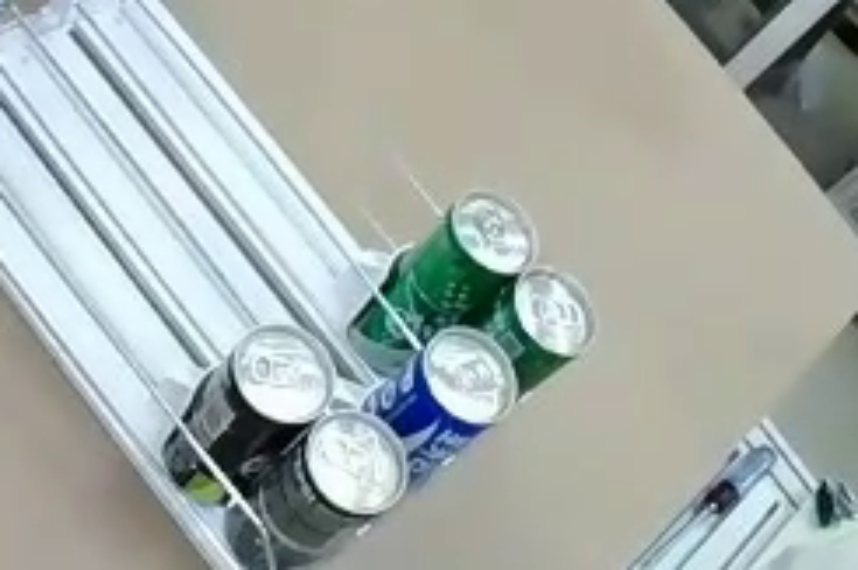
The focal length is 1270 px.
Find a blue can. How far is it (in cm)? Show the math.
Position in the image: (457, 386)
Edge pixels: (397, 432), (501, 350)
Apparent size = sqrt((501 - 397)**2 + (432 - 350)**2) = 132 px
Real size ~ 6.6 cm
Depth = focal length * real size / apparent size = 1270 * 6.6 / 132 = 63.5 cm
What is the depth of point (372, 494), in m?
0.581
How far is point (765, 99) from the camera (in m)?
2.610
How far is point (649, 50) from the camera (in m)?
1.026
